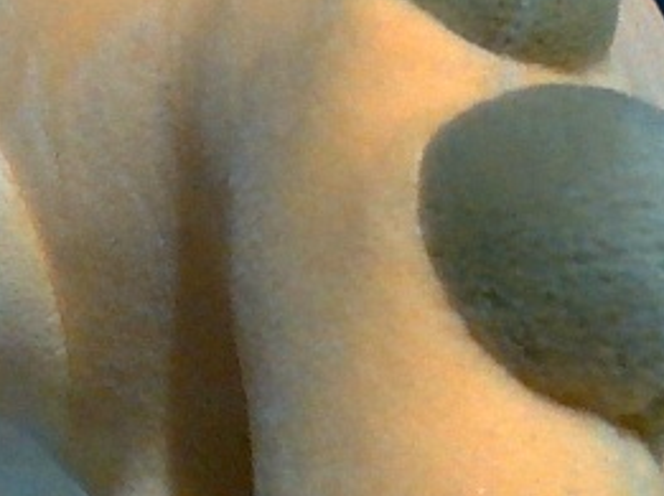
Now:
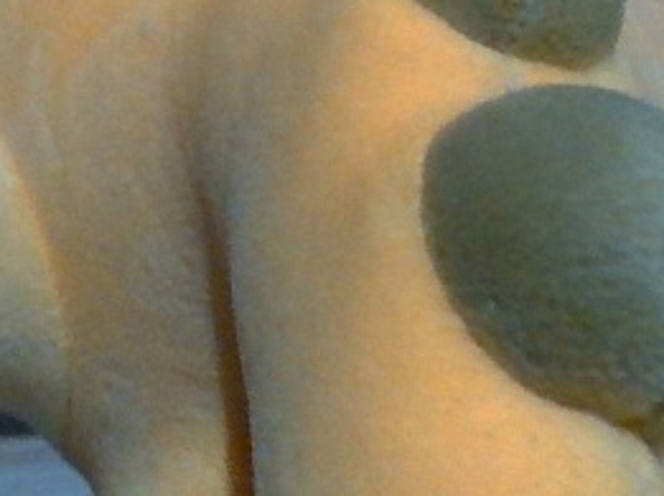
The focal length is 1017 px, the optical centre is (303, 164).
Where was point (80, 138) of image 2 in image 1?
[75, 145]
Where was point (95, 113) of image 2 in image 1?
[91, 120]
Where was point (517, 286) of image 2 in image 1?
on the gripper
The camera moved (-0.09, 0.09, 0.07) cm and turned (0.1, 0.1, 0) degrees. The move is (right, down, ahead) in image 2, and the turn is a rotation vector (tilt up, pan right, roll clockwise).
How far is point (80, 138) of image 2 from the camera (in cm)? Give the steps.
Match in image 1: (75, 145)
Lens distortion: small
Corrected for the turn = (75, 145) rotated by (-0.1, -0.1, 0) degrees = (73, 147)
Disparity in y = 147 − 138 = 9 px, too small to triangulate
Depth ≈ 11.9 cm
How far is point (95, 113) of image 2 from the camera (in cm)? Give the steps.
Match in image 1: (91, 120)
Lens distortion: small
Corrected for the turn = (91, 120) rotated by (-0.1, -0.1, 0) degrees = (89, 122)
Disparity in y = 122 − 113 = 9 px, too small to triangulate
Depth ≈ 11.7 cm
